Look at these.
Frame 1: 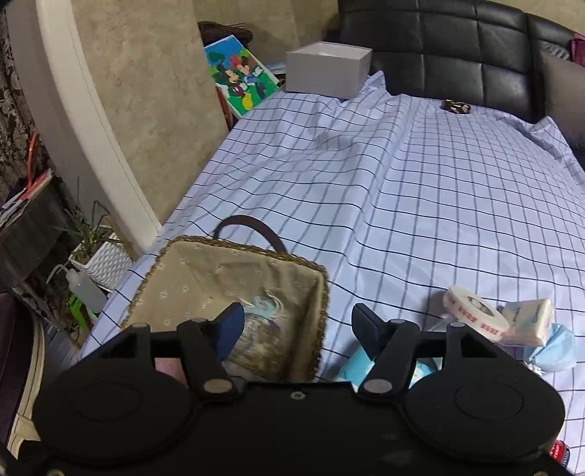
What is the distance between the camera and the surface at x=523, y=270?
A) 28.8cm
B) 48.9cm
A

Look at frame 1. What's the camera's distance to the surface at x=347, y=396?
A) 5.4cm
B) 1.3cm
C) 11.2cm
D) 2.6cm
A

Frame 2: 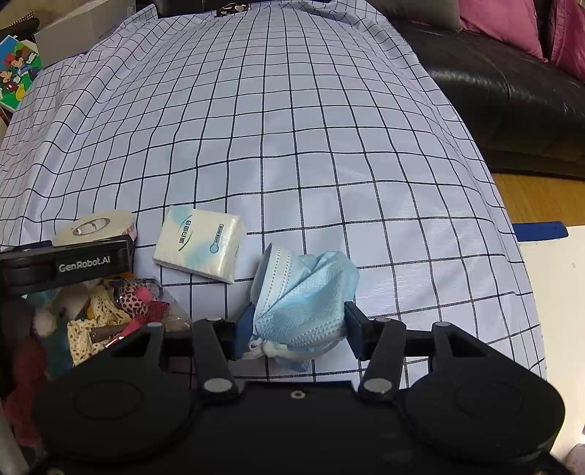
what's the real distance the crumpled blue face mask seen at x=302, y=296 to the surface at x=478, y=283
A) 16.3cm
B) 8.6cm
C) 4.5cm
A

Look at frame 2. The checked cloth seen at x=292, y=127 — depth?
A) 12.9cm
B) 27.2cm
B

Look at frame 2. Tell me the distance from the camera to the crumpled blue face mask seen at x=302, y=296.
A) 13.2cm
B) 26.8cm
A

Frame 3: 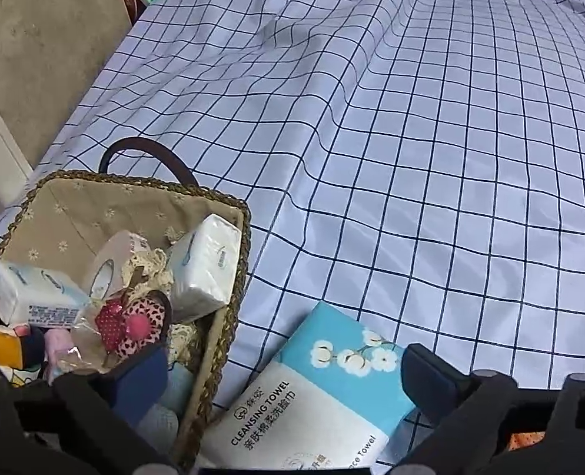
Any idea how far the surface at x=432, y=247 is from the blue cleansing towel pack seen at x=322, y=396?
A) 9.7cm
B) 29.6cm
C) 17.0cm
C

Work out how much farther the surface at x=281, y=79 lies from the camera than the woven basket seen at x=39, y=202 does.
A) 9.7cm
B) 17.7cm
B

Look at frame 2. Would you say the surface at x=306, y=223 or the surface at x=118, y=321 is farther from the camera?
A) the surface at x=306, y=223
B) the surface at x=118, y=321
A

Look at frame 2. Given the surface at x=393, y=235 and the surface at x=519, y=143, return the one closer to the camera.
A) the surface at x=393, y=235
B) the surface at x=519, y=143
A

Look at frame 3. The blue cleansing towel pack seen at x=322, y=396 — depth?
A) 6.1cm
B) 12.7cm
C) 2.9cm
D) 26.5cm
D

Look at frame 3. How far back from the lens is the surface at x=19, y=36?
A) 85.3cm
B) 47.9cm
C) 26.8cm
B

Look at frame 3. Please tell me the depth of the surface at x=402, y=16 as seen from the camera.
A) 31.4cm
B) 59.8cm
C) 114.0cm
B

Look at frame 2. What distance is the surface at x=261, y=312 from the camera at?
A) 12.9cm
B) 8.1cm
A

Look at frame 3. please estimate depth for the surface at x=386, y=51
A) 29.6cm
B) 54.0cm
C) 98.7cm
B

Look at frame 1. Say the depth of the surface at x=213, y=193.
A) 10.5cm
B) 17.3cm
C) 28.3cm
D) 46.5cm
D

